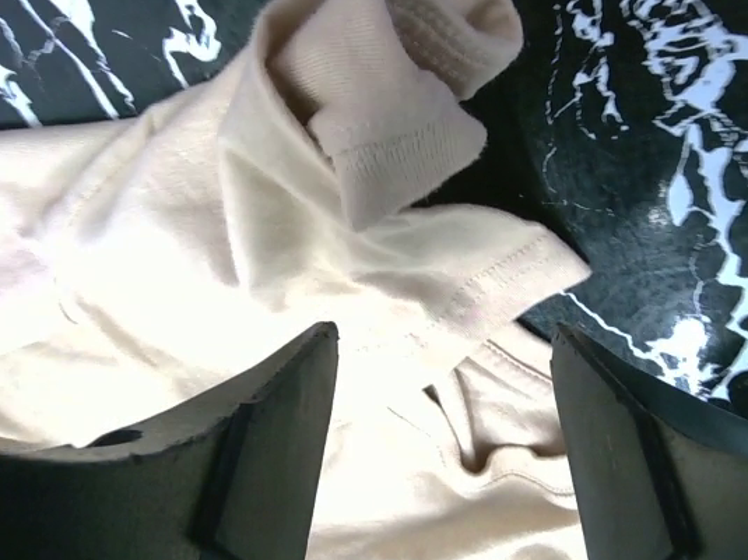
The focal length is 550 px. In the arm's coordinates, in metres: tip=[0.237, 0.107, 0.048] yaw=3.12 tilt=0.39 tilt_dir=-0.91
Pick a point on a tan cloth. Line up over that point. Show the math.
Tan cloth: at (176, 239)
Spot straight below the gripper: (463, 281)
Error right in the image: about -0.084 m
Error up in the image: about 0.015 m
Image right, in the arm's axes = (cos(yaw), sin(yaw)) = (cos(3.12), sin(3.12)) = (-1.000, 0.022)
Image up, in the arm's axes = (-sin(yaw), cos(yaw)) = (-0.022, -1.000)
Move = error right * image right + error up * image up = -0.084 * (-1.000, 0.022) + 0.015 * (-0.022, -1.000) = (0.084, -0.017) m
New position = tip + move = (0.237, 0.107) + (0.084, -0.017) = (0.321, 0.090) m
Length of the move = sqrt(0.084^2 + (-0.017)^2) = 0.086 m
Lined up already (within 0.02 m)? 0.086 >= 0.02, so no
